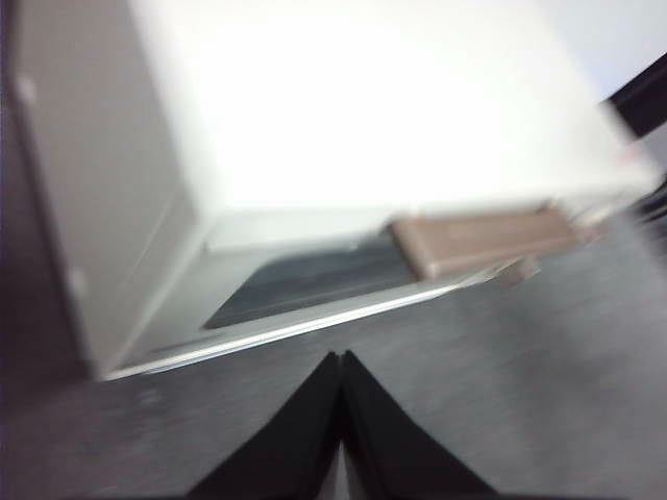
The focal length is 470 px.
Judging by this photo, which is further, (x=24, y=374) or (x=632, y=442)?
(x=632, y=442)

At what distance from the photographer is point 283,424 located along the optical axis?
0.279 feet

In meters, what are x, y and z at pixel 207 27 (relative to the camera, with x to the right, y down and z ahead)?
(-0.042, -0.070, 0.149)

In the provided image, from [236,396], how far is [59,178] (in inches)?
6.54

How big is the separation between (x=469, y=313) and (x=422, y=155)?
1.081ft

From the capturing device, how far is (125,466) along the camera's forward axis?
259 millimetres

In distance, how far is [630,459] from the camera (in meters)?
0.501

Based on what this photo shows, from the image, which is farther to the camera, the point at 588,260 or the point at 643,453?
the point at 588,260

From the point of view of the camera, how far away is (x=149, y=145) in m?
0.145

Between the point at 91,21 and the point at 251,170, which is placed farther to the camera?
the point at 91,21

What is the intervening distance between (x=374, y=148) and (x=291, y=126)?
3.3 centimetres

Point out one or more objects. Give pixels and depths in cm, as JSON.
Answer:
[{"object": "oven", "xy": [365, 125], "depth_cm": 17.0}]

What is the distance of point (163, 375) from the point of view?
0.957ft

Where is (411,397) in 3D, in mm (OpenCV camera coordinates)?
(57, 120, 387)

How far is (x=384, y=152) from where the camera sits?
0.556 ft

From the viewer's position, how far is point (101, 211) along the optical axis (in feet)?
0.629

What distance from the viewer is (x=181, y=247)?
0.141 m

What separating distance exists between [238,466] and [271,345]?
272mm
